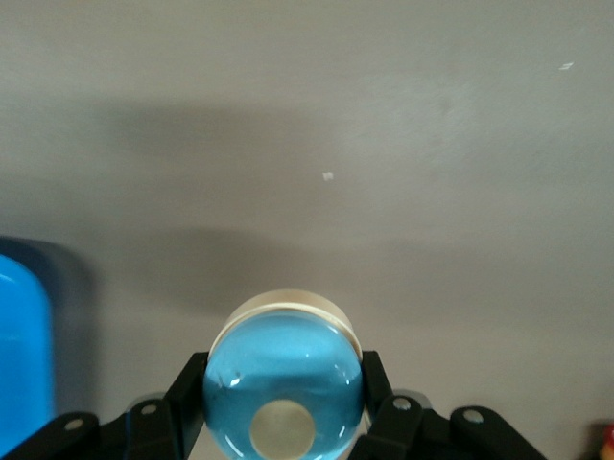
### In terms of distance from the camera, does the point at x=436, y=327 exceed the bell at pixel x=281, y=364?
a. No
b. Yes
b. Yes

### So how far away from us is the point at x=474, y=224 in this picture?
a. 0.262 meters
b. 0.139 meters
a. 0.262 meters

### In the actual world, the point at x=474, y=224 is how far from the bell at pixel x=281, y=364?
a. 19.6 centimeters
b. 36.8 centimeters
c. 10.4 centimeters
a. 19.6 centimeters

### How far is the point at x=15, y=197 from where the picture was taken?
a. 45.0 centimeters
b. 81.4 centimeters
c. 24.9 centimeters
c. 24.9 centimeters

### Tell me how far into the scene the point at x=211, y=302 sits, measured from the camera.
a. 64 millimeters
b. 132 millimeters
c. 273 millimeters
c. 273 millimeters

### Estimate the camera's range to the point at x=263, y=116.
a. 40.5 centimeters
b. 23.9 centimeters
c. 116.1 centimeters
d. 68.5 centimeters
b. 23.9 centimeters

